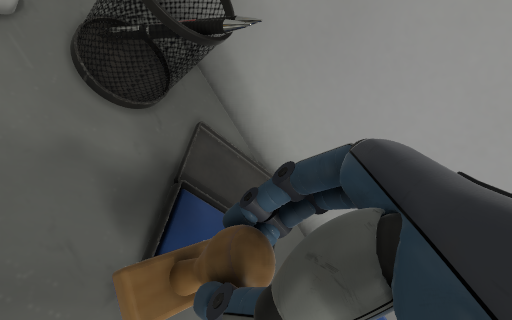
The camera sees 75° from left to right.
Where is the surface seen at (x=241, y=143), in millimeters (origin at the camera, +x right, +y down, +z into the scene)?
(-15, -17, 352)

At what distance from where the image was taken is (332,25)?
271mm

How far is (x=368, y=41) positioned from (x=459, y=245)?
235 mm

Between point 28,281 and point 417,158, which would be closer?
point 417,158

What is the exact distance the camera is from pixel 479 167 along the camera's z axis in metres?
0.258

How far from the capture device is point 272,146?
347 mm

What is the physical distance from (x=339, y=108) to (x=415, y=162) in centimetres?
21.2

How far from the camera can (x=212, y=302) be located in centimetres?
12.0

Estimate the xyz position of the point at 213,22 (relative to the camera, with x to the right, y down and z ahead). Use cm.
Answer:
(-2.7, -8.7, 21.1)

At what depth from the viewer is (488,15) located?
220 mm

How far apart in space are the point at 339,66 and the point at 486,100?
0.110 meters

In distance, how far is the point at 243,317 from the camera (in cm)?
10.1

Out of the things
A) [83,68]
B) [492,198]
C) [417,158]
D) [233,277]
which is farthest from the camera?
[83,68]

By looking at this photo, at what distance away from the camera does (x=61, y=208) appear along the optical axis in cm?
20.7

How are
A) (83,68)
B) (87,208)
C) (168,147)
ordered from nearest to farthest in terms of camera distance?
(87,208) < (83,68) < (168,147)

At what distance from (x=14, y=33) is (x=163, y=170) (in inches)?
5.40

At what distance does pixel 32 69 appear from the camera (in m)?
0.226

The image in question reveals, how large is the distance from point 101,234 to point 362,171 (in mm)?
183

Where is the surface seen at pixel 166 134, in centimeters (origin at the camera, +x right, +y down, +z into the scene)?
(-7.7, -2.2, 28.6)

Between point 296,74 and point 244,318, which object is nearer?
point 244,318

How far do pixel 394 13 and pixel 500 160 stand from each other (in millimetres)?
135

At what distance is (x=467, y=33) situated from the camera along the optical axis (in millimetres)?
229

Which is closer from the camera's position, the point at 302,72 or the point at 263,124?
the point at 302,72
